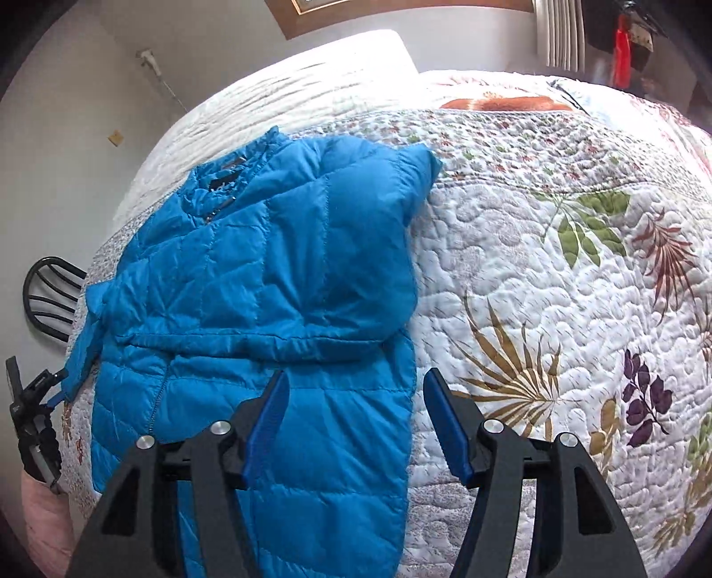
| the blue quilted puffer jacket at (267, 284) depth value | 217 mm |
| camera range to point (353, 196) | 193 mm |
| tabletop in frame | no |
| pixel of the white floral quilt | (556, 275) |
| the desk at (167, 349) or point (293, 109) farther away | desk not visible |
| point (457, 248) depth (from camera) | 198 mm |
